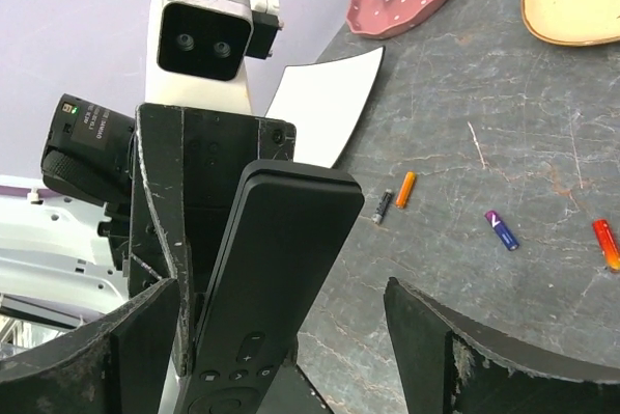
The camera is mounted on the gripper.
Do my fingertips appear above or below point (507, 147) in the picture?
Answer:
Below
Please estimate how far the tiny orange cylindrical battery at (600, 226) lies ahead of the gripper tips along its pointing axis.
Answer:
125 mm
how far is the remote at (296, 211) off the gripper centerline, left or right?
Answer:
Right by 5 mm
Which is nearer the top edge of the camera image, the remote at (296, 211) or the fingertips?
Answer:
The remote at (296, 211)
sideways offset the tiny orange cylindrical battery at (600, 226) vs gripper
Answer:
Right by 253 mm
